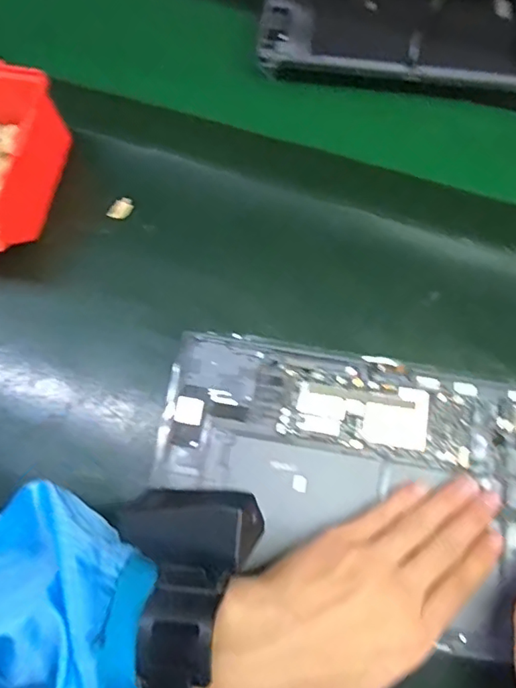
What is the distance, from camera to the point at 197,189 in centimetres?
42.1

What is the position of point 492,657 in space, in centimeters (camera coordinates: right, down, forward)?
(13.6, 18.2, 30.3)

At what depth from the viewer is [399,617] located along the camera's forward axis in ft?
0.895

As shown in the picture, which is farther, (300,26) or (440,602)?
(300,26)

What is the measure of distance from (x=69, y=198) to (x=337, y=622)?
0.358 m

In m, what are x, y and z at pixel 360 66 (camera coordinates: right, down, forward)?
(0.085, -0.227, 0.430)

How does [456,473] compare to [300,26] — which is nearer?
[456,473]

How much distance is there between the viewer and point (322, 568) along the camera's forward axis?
0.282 meters

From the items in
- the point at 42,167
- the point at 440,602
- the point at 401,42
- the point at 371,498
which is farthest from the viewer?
the point at 401,42

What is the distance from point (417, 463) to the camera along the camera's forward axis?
0.340 m

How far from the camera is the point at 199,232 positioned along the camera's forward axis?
16.58 inches

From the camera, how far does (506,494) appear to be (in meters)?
0.336

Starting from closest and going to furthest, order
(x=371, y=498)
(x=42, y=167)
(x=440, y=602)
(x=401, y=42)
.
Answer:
(x=440, y=602) → (x=371, y=498) → (x=42, y=167) → (x=401, y=42)

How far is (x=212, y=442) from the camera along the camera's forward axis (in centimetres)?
35.1

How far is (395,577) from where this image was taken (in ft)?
0.947

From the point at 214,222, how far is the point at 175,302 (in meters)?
0.071

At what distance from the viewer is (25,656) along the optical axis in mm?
243

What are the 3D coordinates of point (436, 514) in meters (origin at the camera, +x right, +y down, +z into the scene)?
(0.110, 0.105, 0.322)

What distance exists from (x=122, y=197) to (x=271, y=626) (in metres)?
0.322

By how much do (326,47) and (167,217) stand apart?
0.197 meters

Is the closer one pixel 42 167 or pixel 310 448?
pixel 310 448

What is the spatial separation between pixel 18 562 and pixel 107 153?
30.7 centimetres

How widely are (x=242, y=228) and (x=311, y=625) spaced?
28.3cm
